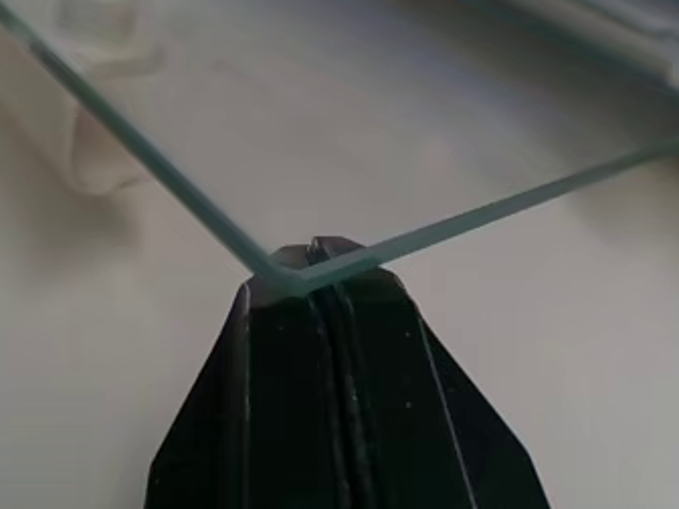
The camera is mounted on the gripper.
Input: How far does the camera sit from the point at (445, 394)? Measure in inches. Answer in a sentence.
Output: The camera sees the point at (445, 394) at a depth of 2.7 inches.
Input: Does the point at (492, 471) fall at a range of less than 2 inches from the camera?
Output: Nope.
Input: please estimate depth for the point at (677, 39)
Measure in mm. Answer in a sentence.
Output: The depth of the point at (677, 39) is 176 millimetres.
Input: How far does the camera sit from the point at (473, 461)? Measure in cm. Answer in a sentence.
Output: The depth of the point at (473, 461) is 6.5 centimetres.
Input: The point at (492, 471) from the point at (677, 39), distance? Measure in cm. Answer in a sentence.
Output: The distance of the point at (492, 471) from the point at (677, 39) is about 14.3 centimetres.
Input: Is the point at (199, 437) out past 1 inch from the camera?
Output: Yep.
